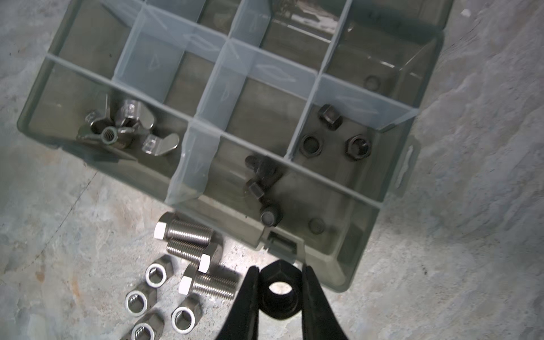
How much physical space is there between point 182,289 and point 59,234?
0.521ft

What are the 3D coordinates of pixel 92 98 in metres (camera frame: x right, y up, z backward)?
(-0.199, 0.069, -0.205)

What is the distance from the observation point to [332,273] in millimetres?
155

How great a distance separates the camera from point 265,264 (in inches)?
7.47

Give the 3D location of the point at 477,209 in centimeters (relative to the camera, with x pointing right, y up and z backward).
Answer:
(18.5, -3.7, -17.8)

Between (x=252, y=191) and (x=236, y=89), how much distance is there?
0.301ft

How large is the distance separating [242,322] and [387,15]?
0.20 meters

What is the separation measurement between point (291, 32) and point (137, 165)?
204 millimetres

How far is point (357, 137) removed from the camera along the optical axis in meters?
0.17

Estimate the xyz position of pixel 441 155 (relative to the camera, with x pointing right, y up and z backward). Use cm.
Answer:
(15.5, 1.1, -18.2)

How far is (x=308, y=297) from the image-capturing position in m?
0.07

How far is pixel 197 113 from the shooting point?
5.51 inches

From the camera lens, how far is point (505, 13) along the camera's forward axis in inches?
7.29

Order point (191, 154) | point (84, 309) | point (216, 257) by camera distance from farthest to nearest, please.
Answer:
point (84, 309) > point (216, 257) > point (191, 154)

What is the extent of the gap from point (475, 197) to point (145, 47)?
0.32 meters

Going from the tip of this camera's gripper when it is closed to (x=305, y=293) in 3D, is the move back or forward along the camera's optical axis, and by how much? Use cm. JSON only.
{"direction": "back", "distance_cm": 1.8}

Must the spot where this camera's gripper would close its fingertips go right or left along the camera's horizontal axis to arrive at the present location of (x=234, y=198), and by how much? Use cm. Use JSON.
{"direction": "left", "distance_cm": 4.3}

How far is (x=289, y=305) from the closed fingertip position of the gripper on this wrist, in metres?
0.01

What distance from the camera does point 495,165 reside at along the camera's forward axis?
179mm

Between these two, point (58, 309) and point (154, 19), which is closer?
point (154, 19)

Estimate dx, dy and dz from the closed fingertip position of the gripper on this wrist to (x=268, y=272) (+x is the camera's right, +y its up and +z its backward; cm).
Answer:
(-0.4, 0.5, 0.6)

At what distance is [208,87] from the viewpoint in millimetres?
140

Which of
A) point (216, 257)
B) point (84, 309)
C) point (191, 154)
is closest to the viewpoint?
point (191, 154)

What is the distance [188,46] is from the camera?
186 millimetres

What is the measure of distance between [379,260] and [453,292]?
6.9 centimetres

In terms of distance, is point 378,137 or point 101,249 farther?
point 101,249
